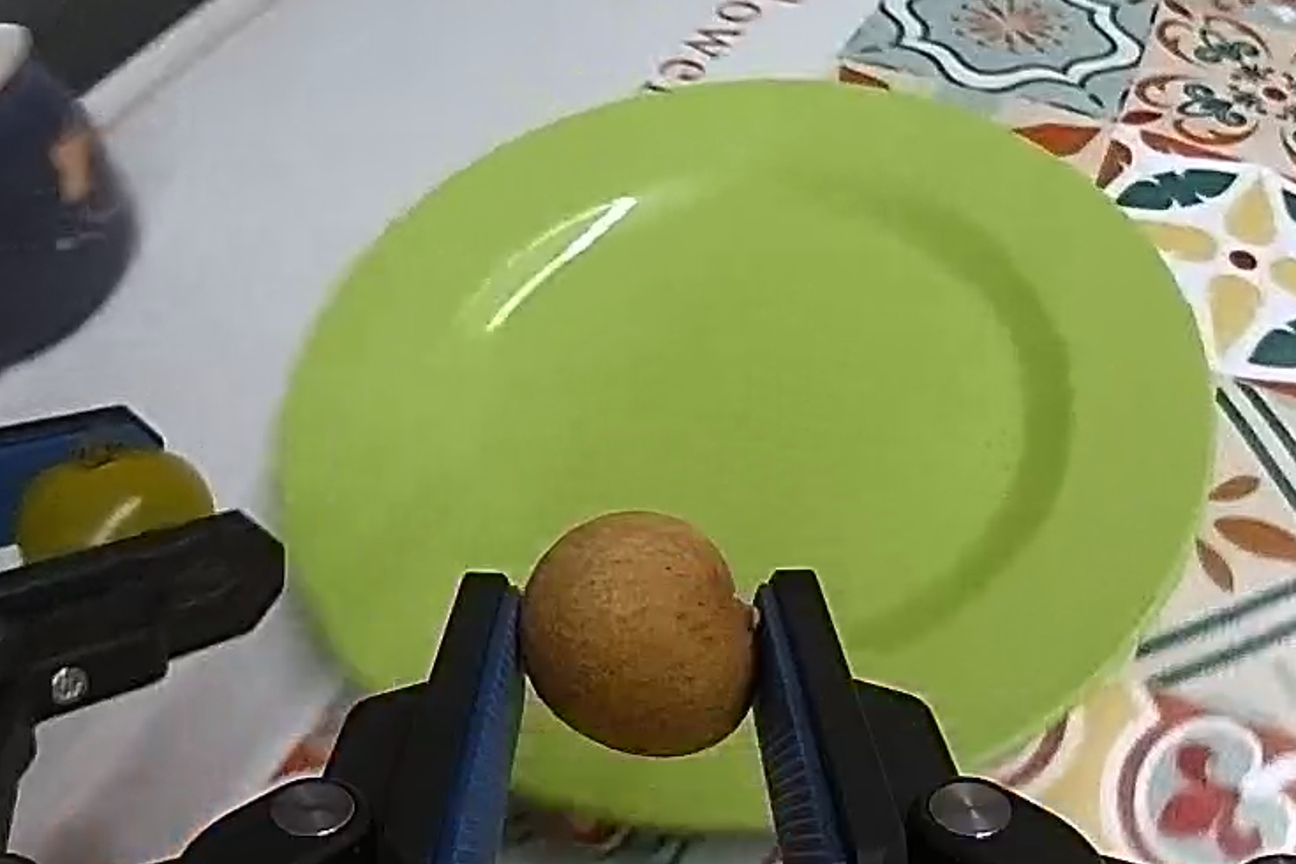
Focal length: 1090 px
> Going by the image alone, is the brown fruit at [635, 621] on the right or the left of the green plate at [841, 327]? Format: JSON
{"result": "left"}
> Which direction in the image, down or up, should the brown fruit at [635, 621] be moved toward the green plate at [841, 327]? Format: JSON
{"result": "up"}
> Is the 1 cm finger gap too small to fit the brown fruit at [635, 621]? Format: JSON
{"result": true}
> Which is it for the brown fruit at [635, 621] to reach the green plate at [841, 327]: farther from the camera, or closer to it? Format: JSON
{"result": "farther"}
